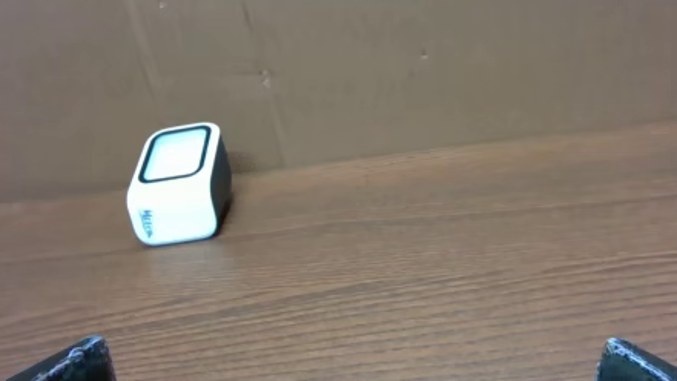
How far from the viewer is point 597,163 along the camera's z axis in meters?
0.513

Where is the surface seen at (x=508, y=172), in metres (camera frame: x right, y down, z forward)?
(0.185, -0.019, 0.532)

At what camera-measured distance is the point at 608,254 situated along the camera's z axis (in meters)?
0.384

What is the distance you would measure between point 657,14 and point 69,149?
75.0 cm

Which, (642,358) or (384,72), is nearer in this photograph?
(642,358)

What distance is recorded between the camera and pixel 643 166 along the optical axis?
0.489 metres

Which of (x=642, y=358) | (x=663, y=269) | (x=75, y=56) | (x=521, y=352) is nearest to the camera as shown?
(x=642, y=358)

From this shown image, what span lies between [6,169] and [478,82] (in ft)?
2.187

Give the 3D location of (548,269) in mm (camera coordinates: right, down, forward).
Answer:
(163, 61, 381)

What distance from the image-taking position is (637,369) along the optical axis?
81 mm

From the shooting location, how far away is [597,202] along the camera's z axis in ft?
1.477

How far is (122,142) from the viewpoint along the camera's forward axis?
679 mm

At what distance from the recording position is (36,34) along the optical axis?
626 millimetres

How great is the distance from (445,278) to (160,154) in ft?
1.120

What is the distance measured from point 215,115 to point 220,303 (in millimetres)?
298

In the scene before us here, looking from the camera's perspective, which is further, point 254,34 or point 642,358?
point 254,34

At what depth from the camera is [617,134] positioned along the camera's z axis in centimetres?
56.1

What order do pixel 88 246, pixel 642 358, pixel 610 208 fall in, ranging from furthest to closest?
pixel 88 246
pixel 610 208
pixel 642 358

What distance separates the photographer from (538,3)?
534 millimetres

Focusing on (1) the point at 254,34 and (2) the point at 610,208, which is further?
(1) the point at 254,34

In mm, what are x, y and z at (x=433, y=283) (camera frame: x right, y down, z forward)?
(76, 73, 394)

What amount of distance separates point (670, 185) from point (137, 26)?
1.985 feet

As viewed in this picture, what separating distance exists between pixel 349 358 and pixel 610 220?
0.258 m
